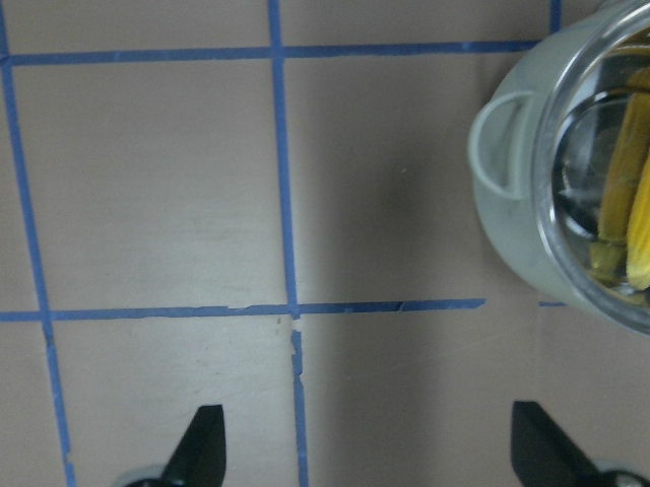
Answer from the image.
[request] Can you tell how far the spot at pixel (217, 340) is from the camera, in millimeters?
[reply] About 456 mm.
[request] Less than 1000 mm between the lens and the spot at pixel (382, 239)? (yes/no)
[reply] Yes.
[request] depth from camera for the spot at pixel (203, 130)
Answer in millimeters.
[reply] About 422 mm.
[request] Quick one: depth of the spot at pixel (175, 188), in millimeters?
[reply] About 430 mm.
